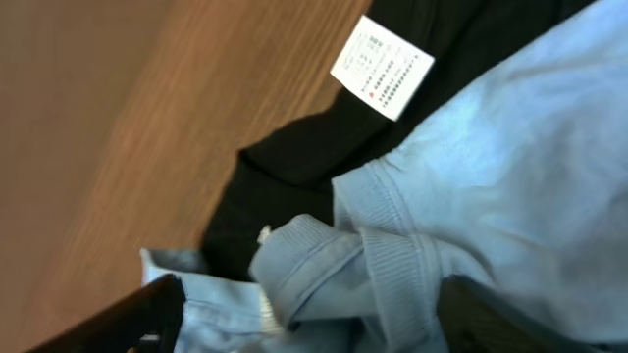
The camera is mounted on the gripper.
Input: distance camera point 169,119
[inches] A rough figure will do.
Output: 9 in
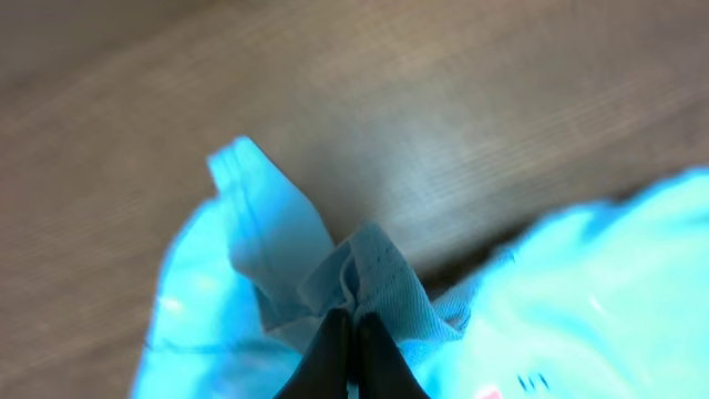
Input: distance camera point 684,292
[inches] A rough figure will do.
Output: 8 in
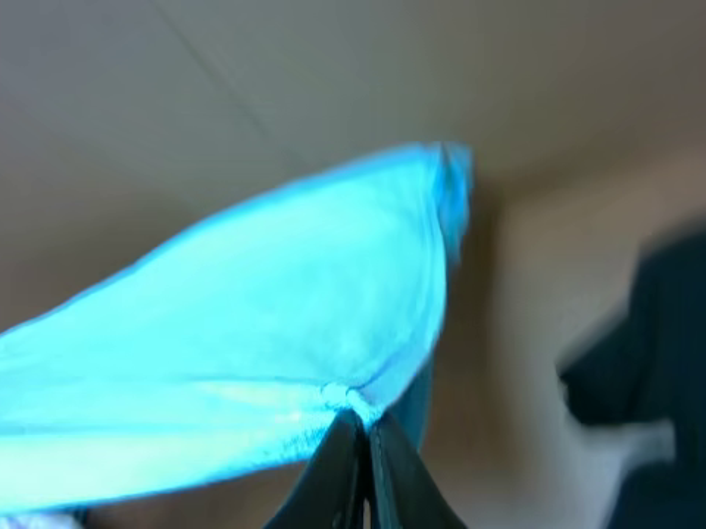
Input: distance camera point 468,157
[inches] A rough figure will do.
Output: 22 in
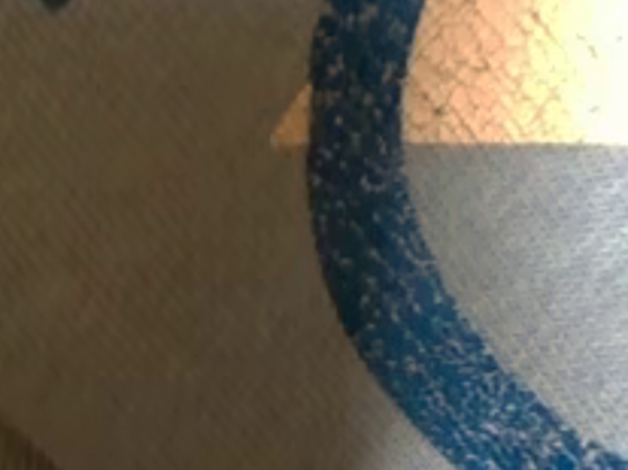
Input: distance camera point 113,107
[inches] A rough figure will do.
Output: 3 in
